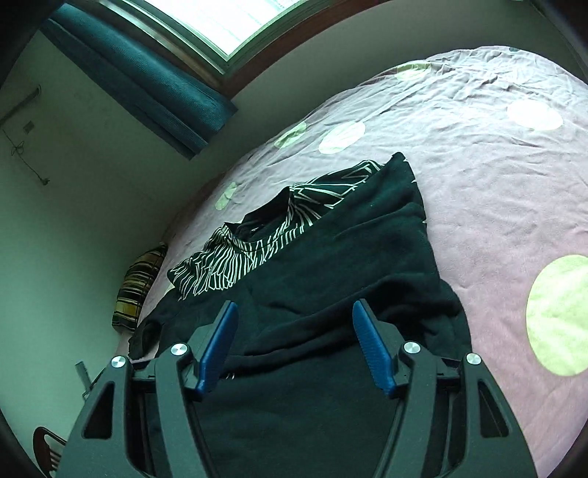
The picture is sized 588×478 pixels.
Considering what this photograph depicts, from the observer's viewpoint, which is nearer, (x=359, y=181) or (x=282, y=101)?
(x=359, y=181)

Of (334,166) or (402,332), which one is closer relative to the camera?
(402,332)

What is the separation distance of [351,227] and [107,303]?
1.134 m

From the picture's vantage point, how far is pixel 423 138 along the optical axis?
0.257 m

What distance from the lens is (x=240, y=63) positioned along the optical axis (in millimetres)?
576

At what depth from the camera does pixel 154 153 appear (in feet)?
2.636

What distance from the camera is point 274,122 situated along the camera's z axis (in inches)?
27.78

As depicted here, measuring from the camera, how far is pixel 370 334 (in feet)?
0.294

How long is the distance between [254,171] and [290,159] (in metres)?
0.134

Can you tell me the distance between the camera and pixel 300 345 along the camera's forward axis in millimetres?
198

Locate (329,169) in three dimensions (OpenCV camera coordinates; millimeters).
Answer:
(59, -130, 364)

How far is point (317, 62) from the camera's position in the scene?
52.3 cm

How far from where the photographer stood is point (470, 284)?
0.453 feet

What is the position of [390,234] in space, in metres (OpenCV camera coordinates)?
(0.086, -0.010, 0.189)

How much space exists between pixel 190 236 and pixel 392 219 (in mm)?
632

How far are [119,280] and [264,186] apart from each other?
921mm

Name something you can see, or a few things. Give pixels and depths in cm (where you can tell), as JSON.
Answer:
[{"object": "shoulders", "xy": [352, 189], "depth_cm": 27.1}, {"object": "pink bedsheet", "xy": [496, 166]}, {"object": "teal curtain", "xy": [139, 74]}, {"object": "chair", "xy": [47, 449]}]
